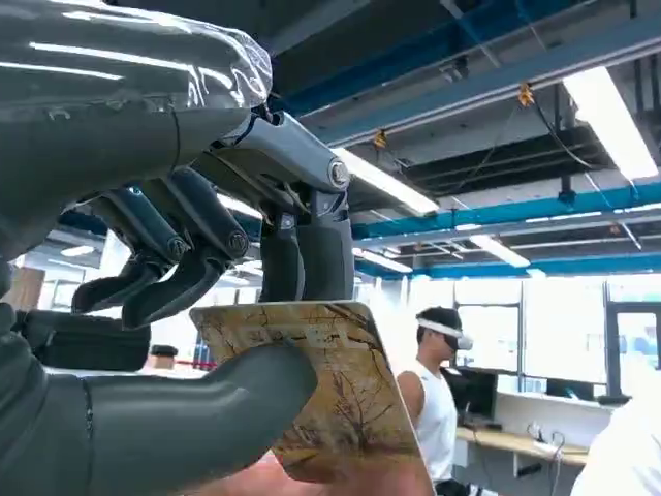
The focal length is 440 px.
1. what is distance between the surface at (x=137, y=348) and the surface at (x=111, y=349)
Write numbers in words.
Six centimetres.
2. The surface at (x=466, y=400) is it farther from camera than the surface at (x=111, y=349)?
Yes.
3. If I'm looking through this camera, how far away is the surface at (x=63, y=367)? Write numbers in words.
Eighty-eight centimetres.
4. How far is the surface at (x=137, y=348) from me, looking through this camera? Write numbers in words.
Ninety-eight centimetres.
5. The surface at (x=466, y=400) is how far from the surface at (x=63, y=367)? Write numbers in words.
Two hundred forty-three centimetres.
